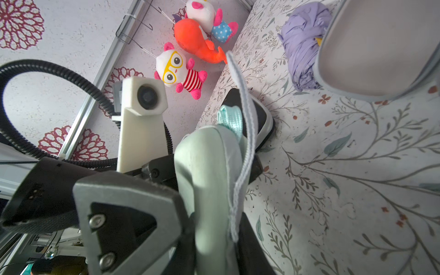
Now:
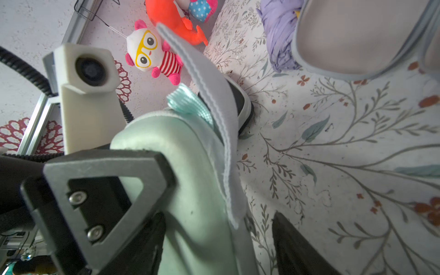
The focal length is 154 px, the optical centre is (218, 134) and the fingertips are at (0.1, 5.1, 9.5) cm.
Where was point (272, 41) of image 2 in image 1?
[293, 64]
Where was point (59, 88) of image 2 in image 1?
[122, 110]
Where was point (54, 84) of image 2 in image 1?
[117, 106]
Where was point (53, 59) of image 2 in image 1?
[121, 87]
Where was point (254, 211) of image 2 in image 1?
[277, 221]
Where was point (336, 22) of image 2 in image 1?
[356, 48]
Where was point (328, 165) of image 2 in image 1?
[352, 179]
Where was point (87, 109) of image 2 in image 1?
[139, 128]
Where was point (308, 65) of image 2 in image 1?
[329, 86]
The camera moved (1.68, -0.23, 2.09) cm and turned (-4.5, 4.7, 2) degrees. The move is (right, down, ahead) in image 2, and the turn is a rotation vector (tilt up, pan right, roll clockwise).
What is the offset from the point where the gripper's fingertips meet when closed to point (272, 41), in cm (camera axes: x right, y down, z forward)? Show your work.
Match in image 1: (293, 64)
Lens distortion: small
With the camera's turn undone = (293, 64) rotated by (4.5, -4.7, -2) degrees = (278, 49)
Shift in y = 49 - 41 = 8 px, too small to triangulate
Depth by eye ≈ 19.8 cm
Right of the camera ≈ 7.0 cm
Down from the camera ≈ -11.2 cm
From the fingertips = (right, down, depth) - fingertips = (7.0, -11.2, 19.8) - (0.1, 5.1, 9.5) = (6.9, -16.3, 10.3) cm
Is that point where the fingertips would close? no
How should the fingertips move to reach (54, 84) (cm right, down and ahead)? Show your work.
Match in image 1: (117, 106)
Lens distortion: small
With the camera's turn undone = (117, 106) rotated by (4.5, -4.7, -2) degrees = (95, 95)
Shift in x = 95 - 54 = 41 px
Pixels from centre = 95 - 218 = -123 px
Depth = (focal length × move right - pixels from centre × move ahead) / shift = (154 × 1.68 - (-123) × 2.09) / 41 = (258.72 - (-257.07)) / 41 = 515.79 / 41 = 12.6 cm
Right of the camera ≈ -13.5 cm
Down from the camera ≈ -3.8 cm
From the fingertips = (right, down, depth) - fingertips = (-13.5, -3.8, 12.6) - (0.1, 5.1, 9.5) = (-13.6, -8.9, 3.1) cm
Is that point where the fingertips would close? no
